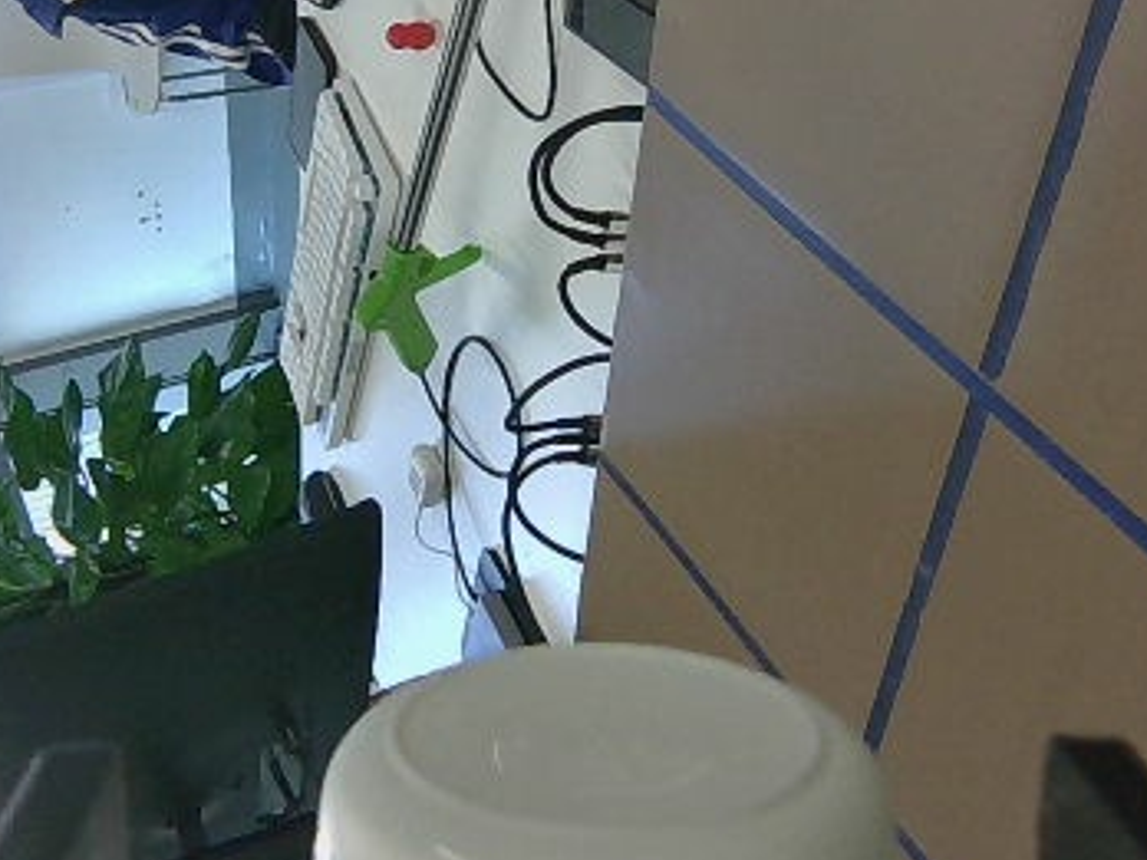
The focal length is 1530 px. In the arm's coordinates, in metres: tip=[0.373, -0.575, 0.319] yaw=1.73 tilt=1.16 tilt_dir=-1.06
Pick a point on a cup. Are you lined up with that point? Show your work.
Cup: pixel (598, 838)
Spot straight below the gripper: (571, 779)
Offset right in the picture: about 0.022 m
Offset up in the picture: about 0.016 m, after correcting for the viewing angle (in raw pixels, the point is below the landing spot)
Picture right, in the arm's axes = (cos(yaw), sin(yaw)) = (cos(1.73), sin(1.73)) = (-0.159, 0.987)
Picture up, in the arm's axes = (-sin(yaw), cos(yaw)) = (-0.987, -0.159)
Move = offset right * picture right + offset up * picture up = 0.022 * (-0.159, 0.987) + 0.016 * (-0.987, -0.159) = (-0.019, 0.019) m
Goal = tip + move = (0.373, -0.575) + (-0.019, 0.019) = (0.354, -0.556) m
Length of the move = sqrt((-0.019)^2 + 0.019^2) = 0.027 m
Lined up (within 0.02 m)? 0.027 >= 0.02, so no
